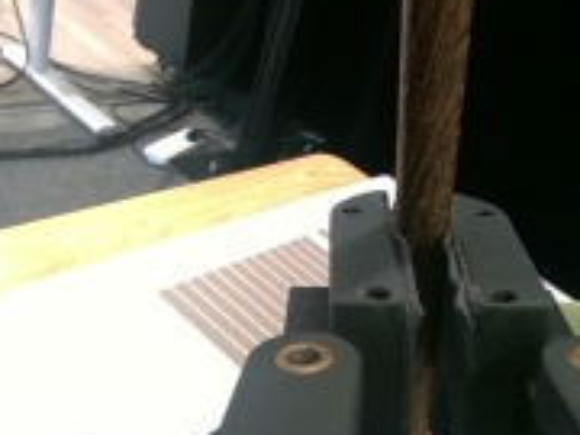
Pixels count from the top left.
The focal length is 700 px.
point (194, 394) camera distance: 39.9 centimetres
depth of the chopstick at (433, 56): 8.8 centimetres
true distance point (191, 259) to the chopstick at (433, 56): 42.8 centimetres
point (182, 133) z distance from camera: 204.3 centimetres
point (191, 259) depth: 50.5 centimetres
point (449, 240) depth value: 10.0 centimetres
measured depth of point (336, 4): 171.8 centimetres
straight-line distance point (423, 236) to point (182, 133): 198.4 centimetres
